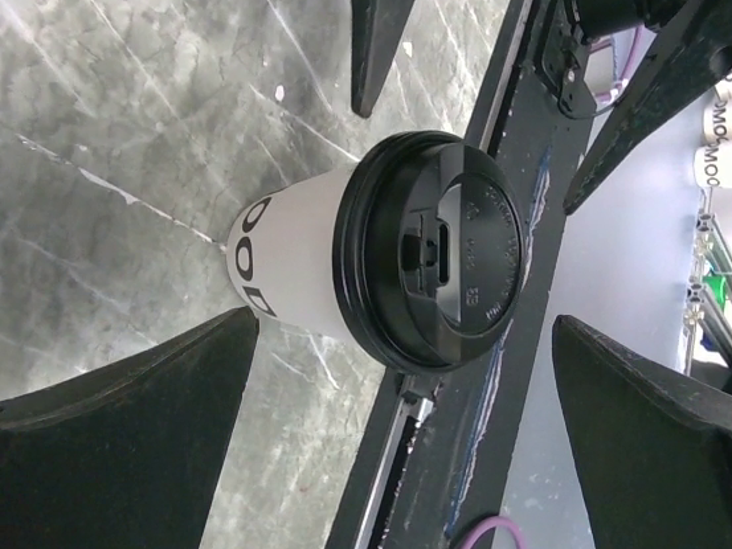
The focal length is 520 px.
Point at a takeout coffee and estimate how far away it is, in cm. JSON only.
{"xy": [285, 267], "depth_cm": 19.4}
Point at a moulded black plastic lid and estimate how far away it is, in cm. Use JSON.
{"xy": [437, 250], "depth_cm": 17.4}
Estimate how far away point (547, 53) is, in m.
0.445
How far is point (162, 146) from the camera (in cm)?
22.1
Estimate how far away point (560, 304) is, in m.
0.475
